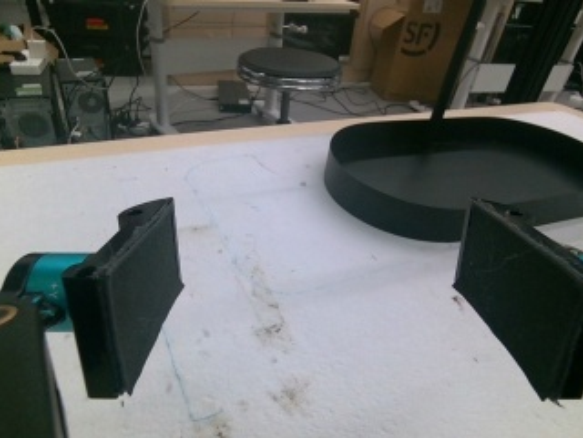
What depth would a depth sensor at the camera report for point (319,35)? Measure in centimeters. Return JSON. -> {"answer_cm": 272.6}
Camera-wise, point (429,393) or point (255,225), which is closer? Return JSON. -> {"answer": "point (429,393)"}
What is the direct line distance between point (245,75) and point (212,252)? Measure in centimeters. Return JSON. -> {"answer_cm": 98.6}
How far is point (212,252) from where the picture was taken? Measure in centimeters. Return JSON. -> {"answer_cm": 26.0}
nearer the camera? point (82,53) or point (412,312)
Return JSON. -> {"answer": "point (412,312)"}
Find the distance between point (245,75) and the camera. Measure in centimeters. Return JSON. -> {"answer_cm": 114.1}
